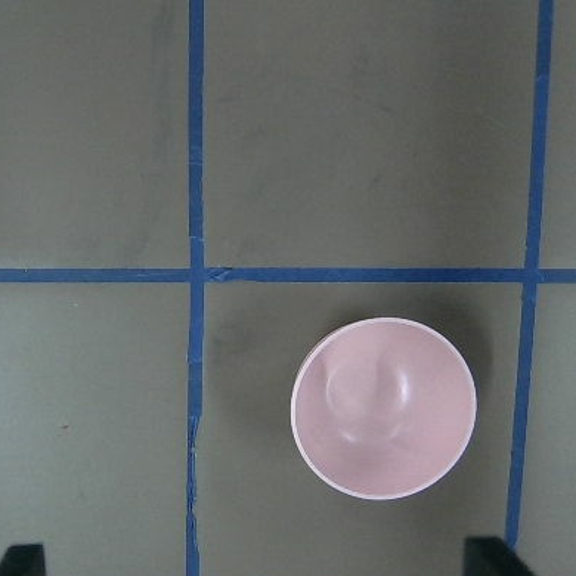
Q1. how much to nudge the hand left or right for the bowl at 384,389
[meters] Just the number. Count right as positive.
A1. 0.118

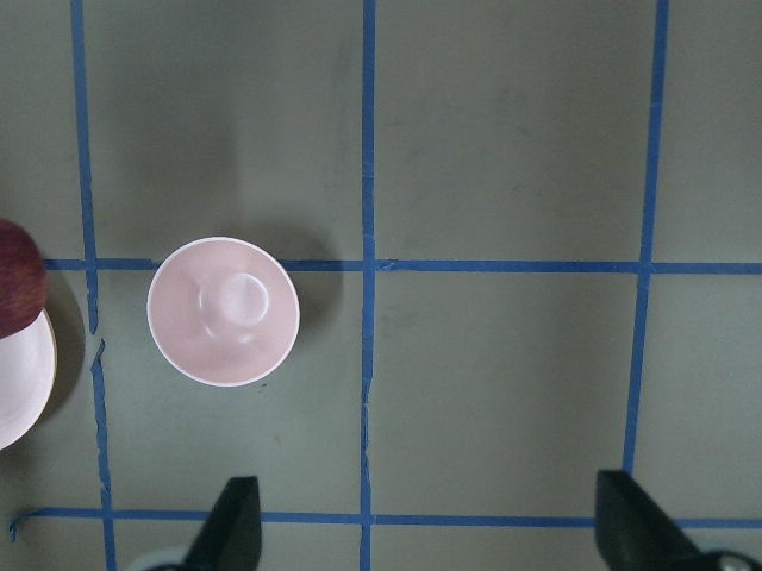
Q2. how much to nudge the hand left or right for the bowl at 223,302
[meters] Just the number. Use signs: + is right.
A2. -0.156

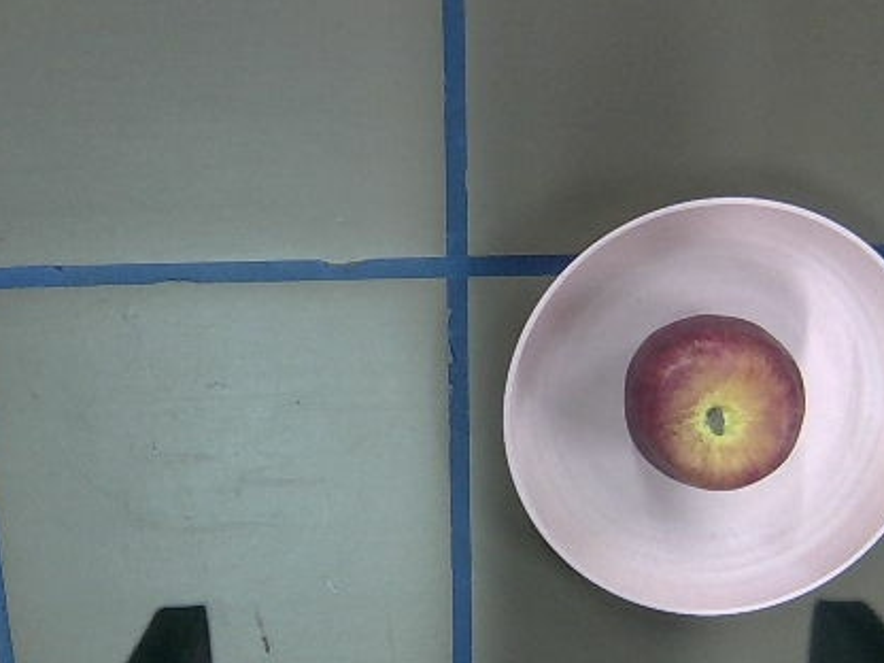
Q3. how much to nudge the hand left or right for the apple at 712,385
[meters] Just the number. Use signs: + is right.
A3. 0.096

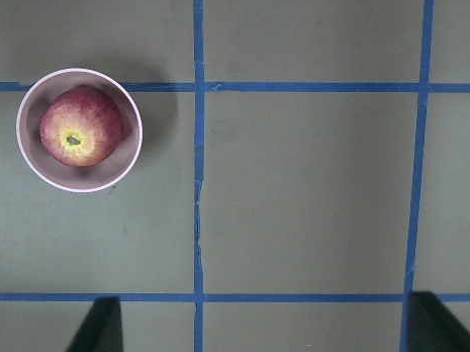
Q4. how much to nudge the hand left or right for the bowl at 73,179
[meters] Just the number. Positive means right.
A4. -0.170

